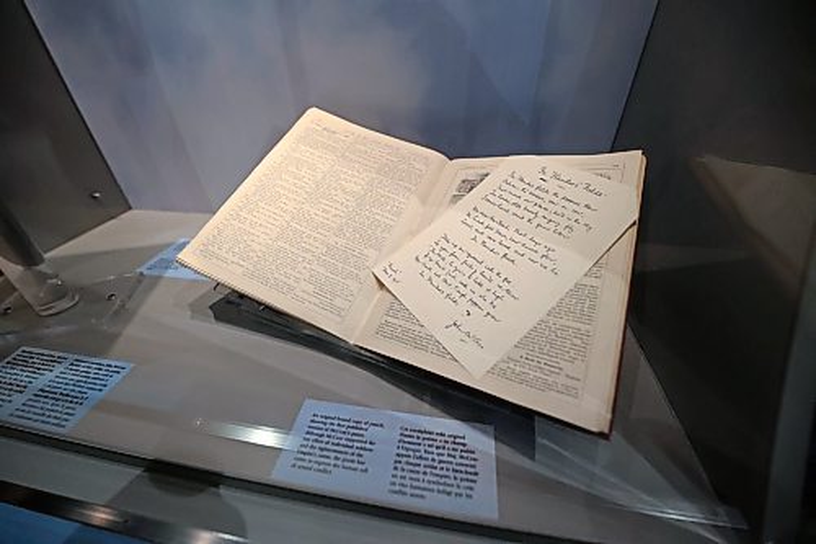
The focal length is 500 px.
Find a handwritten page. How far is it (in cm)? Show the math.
Location: (508, 255)
Edges: (416, 317), (619, 183)
Size in the image = sqrt((619 - 416)^2 + (317 - 183)^2) = 243 px
Physical size: about 20.2 cm
Distance from the camera = focal length * physical size / size in the image = 500 * 20.2 / 243 = 41.6 cm
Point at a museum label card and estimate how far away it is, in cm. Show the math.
Location: (394, 459)
Edges: (281, 451), (495, 476)
Size in the image = sqrt((495 - 281)^2 + (476 - 451)^2) = 215 px
Physical size: about 16.7 cm
Distance from the camera = focal length * physical size / size in the image = 500 * 16.7 / 215 = 38.8 cm
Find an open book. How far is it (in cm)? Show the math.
Location: (377, 213)
Edges: (234, 193), (619, 347)
Size in the image = sqrt((619 - 234)^2 + (347 - 193)^2) = 415 px
Physical size: about 37.6 cm
Distance from the camera = focal length * physical size / size in the image = 500 * 37.6 / 415 = 45.3 cm
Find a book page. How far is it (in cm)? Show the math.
Location: (557, 338)
Edges: (377, 352), (629, 280)
Size in the image = sqrt((629 - 377)^2 + (352 - 280)^2) = 262 px
Physical size: about 19.0 cm
Distance from the camera = focal length * physical size / size in the image = 500 * 19.0 / 262 = 36.3 cm
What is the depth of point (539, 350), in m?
0.363
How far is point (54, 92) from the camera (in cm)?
64.0
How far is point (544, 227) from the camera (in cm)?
42.1
